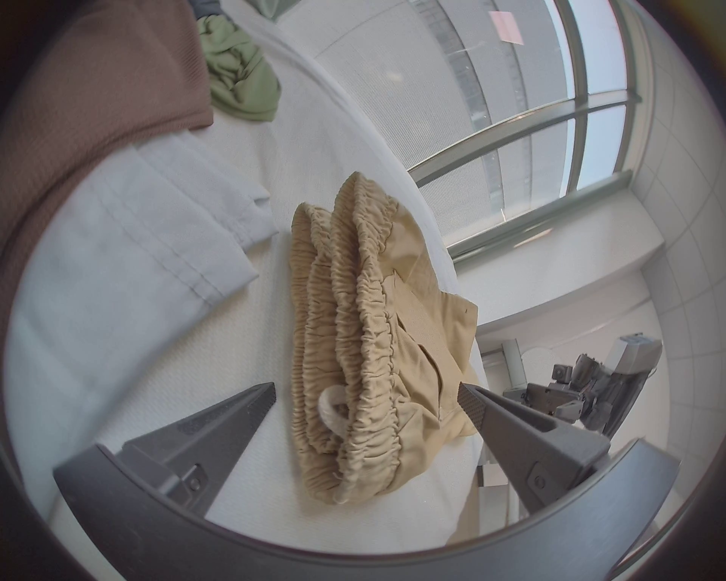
> Can you tell me whether point <205, 248> or point <502, 207> is closer to the camera?
Point <205, 248> is closer to the camera.
> what is distance of point <196, 180> to the camera
(in cm)
It's roughly 6.3 centimeters from the lens.
> Point <529, 325>: how much farther than point <281, 354> in cm?
It's 187.0 centimeters deeper.
